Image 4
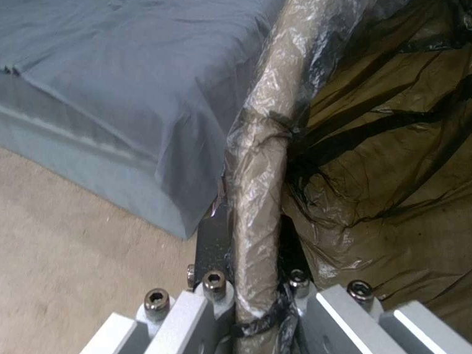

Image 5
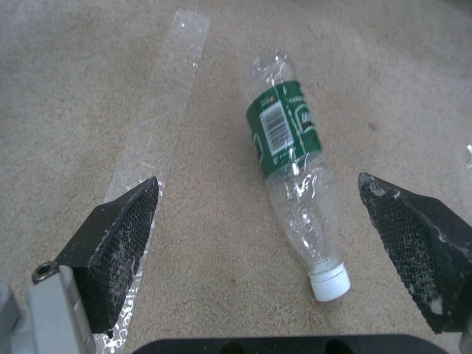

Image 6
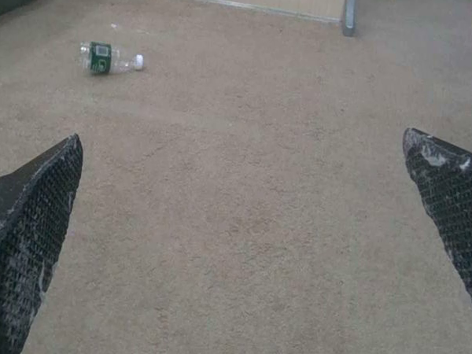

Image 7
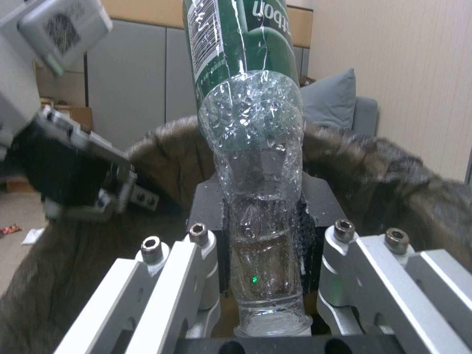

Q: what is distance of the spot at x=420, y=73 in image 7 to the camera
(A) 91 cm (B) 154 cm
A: (A)
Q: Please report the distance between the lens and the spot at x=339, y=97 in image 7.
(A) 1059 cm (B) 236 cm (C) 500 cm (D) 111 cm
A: (D)
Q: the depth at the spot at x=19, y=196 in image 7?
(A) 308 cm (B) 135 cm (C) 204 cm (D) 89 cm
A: (B)
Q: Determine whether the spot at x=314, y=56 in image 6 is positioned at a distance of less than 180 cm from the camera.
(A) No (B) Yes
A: (B)
